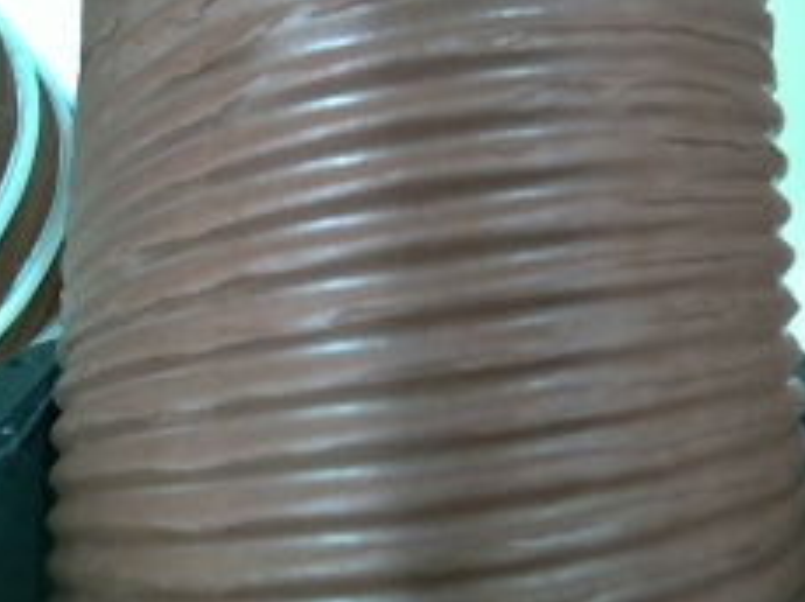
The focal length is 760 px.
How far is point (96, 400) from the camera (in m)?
0.07
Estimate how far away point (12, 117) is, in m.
0.13
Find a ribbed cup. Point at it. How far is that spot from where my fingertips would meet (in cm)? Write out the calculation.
Where the fingertips would meet: pixel (394, 369), depth ≈ 11.2 cm
Ribbed cup: pixel (425, 341), depth ≈ 5.3 cm
Forward = object depth - fingertip depth = 5.3 - 11.2 = -5.9 cm
Right of the fingertips ≈ -0.4 cm
Down from the fingertips ≈ -0.5 cm
Straight-line distance = √(forward² + right² + down²) = √((-5.9)² + (-0.4)² + (-0.5)²) = 5.9 cm
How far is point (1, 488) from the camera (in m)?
0.07
